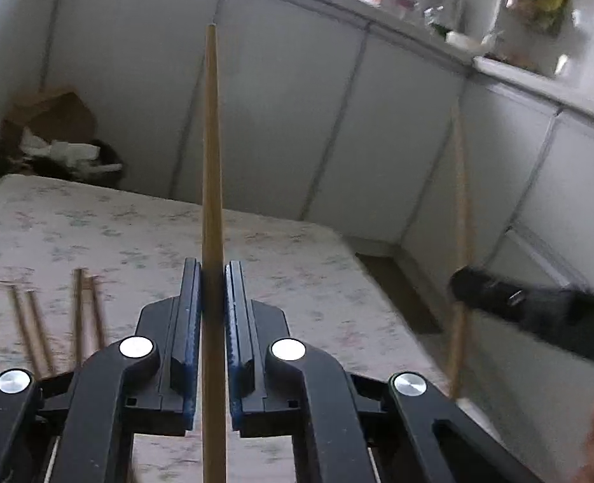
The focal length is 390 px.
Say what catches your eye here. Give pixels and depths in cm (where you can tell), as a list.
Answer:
- wooden chopstick (214, 168)
- floral-covered desk (298, 264): 60.0 cm

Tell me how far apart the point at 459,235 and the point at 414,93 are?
1.446 ft

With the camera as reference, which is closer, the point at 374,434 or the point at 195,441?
the point at 374,434

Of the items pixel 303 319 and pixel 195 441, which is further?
pixel 303 319

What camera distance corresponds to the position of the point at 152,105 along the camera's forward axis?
883mm

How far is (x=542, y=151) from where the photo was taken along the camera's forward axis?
0.85 m

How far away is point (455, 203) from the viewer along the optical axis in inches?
45.20

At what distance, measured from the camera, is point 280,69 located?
92.8 cm

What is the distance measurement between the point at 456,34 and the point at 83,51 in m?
1.20

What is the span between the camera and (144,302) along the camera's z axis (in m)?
0.41

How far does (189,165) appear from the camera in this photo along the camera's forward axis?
1000mm

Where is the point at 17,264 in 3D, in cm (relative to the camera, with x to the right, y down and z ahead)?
(-30.6, 3.7, 35.7)

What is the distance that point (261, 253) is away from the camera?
58.4cm

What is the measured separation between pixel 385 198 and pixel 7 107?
109.5 centimetres

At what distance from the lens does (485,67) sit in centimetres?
101.5

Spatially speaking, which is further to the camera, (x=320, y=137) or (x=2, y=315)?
(x=320, y=137)

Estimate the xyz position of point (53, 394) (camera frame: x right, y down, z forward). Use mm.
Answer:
(-50, 36, 68)
